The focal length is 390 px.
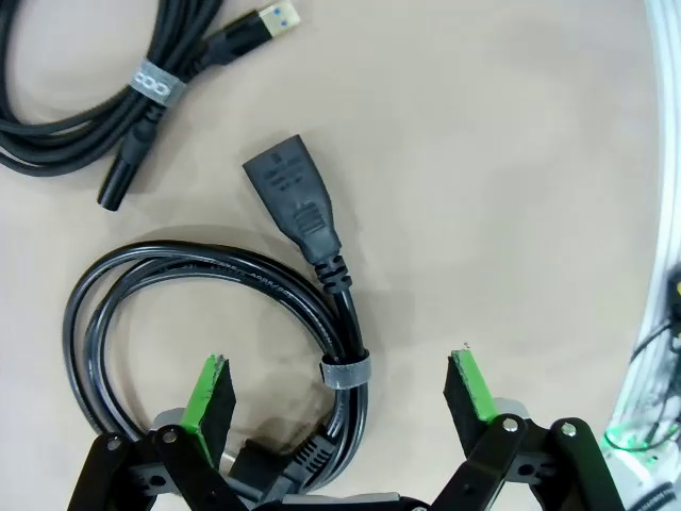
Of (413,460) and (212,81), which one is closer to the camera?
(212,81)

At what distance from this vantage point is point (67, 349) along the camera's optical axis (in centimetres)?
15.1

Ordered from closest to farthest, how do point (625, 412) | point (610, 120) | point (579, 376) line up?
point (610, 120), point (579, 376), point (625, 412)

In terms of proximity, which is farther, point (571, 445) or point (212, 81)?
point (212, 81)

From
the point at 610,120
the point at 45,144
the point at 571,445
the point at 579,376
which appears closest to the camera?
the point at 571,445

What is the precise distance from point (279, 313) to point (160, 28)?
0.403 feet

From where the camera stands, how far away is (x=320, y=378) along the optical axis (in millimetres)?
175

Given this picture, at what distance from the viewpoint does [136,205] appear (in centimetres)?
14.2

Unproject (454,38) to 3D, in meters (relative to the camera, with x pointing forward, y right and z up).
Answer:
(0.133, 0.046, 0.090)

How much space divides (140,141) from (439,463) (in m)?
0.225

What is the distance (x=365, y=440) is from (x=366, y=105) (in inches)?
6.40

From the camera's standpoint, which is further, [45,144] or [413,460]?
[413,460]

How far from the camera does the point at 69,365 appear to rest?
15.4cm

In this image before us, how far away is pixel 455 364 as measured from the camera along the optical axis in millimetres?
128

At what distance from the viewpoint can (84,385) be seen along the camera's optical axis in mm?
162

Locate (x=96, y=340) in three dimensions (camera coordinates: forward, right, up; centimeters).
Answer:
(15.1, -11.2, -3.5)

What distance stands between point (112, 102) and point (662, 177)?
0.892ft

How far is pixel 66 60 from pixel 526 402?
11.42 inches

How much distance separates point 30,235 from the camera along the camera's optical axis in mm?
139

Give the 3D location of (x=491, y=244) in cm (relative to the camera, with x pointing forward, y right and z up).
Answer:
(16.2, 6.7, 0.8)

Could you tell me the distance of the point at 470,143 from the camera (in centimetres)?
14.7

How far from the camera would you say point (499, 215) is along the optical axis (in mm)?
158

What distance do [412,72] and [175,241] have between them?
11.3 cm
